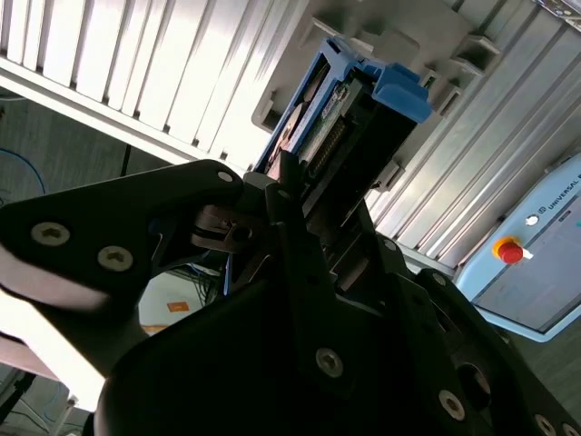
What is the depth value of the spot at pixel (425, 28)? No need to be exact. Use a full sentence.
The spot at pixel (425, 28) appears at a camera distance of 389 millimeters.
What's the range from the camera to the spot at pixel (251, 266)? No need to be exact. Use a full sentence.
The depth of the spot at pixel (251, 266) is 106 millimeters.
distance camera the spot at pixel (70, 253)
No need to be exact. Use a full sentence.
The distance from the camera to the spot at pixel (70, 253) is 67 millimeters.
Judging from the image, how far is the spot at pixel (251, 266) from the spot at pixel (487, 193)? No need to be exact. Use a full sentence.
The actual distance between the spot at pixel (251, 266) and the spot at pixel (487, 193) is close to 486 millimeters.
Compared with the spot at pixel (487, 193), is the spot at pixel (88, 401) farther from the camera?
no
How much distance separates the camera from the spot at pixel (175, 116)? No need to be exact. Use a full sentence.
In this image, the depth of the spot at pixel (175, 116) is roughly 451 millimeters.
